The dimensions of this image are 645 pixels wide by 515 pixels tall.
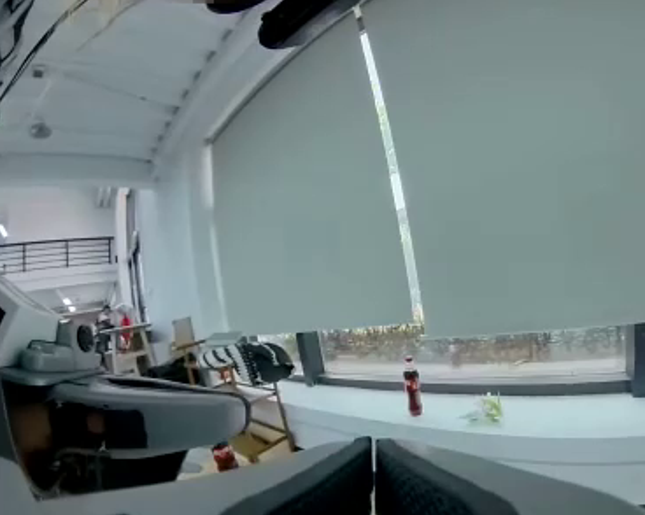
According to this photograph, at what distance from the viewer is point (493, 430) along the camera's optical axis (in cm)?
67.7

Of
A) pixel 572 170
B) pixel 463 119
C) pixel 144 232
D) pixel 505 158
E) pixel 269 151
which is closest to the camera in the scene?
pixel 572 170

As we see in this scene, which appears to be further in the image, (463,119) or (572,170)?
(463,119)

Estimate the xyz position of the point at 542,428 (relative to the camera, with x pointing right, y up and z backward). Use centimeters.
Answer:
(73.2, -56.1, -58.2)

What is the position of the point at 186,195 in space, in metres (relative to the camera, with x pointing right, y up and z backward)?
(-1.338, 0.632, -2.580)

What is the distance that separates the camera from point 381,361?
146.6cm

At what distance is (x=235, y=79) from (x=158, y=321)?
3240 mm

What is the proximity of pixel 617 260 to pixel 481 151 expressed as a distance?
2.201 ft

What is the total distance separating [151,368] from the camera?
2.228 metres

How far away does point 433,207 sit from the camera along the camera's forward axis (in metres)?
1.094

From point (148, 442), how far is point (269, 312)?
1887mm

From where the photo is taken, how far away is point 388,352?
1433 millimetres

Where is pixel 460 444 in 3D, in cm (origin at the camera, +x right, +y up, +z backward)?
(48.7, -67.6, -73.0)

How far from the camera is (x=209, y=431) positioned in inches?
4.86

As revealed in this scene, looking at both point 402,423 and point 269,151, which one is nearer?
point 402,423

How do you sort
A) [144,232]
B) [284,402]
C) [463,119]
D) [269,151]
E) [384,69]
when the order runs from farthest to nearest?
[144,232] > [269,151] > [284,402] > [384,69] > [463,119]

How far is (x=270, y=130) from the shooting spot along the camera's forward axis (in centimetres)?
194.8

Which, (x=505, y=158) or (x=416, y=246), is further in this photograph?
(x=416, y=246)

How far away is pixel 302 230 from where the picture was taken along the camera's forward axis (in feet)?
5.500

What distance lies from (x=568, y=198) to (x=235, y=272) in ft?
7.450

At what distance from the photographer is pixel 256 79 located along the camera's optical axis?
2032 mm

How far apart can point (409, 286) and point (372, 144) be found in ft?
2.449

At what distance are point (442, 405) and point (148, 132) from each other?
3.805 meters
